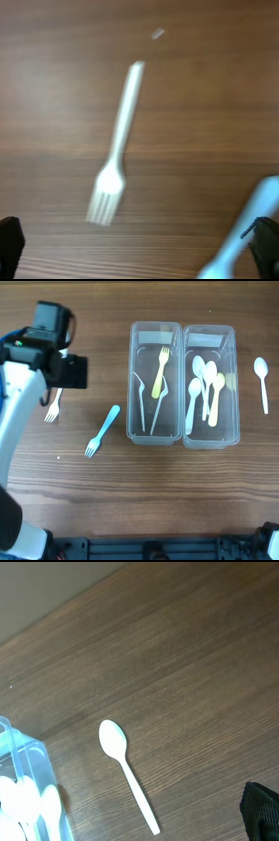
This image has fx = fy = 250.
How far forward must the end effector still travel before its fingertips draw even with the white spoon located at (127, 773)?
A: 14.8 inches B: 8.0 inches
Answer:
B
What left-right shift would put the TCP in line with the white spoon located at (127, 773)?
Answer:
0.4 inches right
